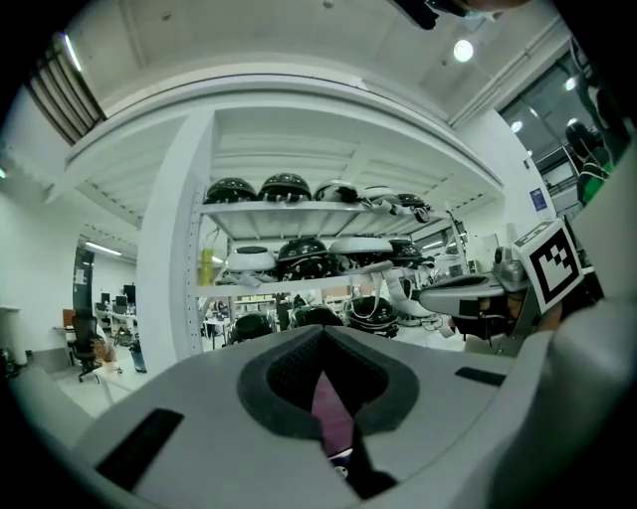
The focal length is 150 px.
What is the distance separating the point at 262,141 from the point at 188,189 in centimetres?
112.0

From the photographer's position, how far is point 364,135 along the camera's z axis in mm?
1133

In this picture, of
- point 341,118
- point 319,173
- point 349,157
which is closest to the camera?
point 341,118

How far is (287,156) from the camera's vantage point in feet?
5.211

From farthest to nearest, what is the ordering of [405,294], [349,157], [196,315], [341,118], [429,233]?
1. [429,233]
2. [349,157]
3. [341,118]
4. [405,294]
5. [196,315]

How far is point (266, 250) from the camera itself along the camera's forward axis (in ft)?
2.658

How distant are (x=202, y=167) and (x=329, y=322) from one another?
3.967ft

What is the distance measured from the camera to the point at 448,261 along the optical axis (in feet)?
3.188

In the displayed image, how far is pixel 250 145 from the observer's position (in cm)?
134.1

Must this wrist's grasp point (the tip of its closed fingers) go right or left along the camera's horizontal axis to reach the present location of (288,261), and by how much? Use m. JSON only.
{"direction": "left", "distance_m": 0.172}

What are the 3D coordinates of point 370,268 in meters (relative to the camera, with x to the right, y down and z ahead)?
(0.260, 0.088, 0.751)

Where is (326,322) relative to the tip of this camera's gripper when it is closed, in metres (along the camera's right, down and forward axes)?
(0.030, 0.354, 0.706)

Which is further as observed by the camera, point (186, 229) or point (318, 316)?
point (318, 316)

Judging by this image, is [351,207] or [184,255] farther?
[351,207]

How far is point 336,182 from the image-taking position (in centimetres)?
88.1

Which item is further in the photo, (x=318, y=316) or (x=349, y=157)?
(x=349, y=157)

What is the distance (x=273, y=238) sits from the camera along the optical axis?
128.6 cm

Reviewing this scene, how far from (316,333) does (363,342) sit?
0.111 ft

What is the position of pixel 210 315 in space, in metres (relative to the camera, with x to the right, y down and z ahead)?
(-2.572, 1.499, 2.918)

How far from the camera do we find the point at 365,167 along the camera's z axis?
1.887 meters

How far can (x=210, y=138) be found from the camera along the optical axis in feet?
2.427

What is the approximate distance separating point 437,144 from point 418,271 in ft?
5.307

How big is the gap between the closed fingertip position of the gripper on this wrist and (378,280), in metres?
0.725

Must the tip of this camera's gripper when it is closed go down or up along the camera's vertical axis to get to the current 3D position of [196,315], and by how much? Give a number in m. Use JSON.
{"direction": "down", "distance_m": 0.241}

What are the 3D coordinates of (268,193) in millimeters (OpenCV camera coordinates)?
(-269, -304, 727)

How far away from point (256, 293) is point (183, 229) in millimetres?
479

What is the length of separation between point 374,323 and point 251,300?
203.59 inches
